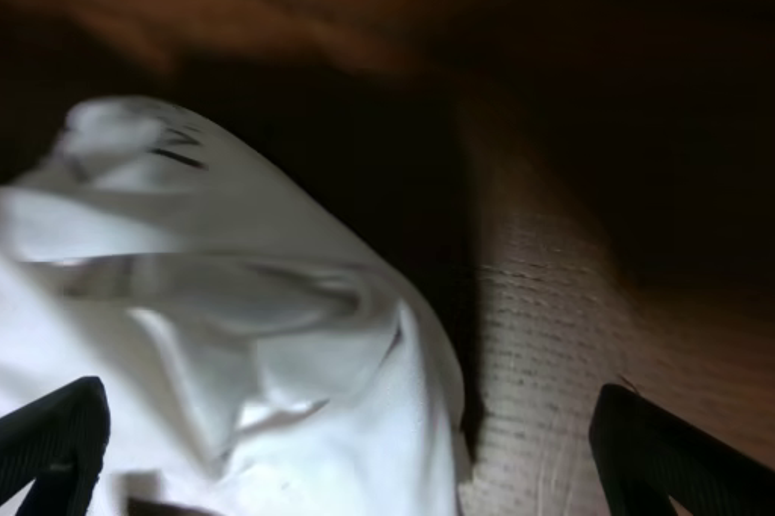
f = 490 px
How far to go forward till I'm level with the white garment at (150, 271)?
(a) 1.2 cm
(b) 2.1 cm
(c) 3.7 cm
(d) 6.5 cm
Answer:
(c)
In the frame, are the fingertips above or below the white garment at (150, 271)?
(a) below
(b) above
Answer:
(a)
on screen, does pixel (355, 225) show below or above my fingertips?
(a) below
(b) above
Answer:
(b)
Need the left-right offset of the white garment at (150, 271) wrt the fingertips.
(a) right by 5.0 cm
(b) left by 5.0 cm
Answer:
(b)
